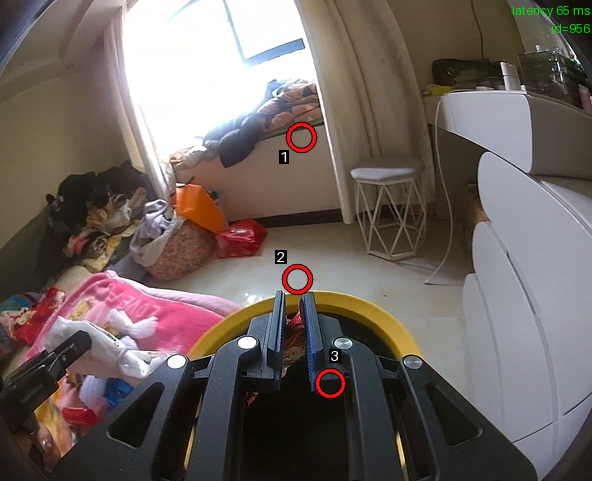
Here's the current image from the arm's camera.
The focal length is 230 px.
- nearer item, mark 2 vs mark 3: mark 3
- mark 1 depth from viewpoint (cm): 124.3
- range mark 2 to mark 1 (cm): 81.1
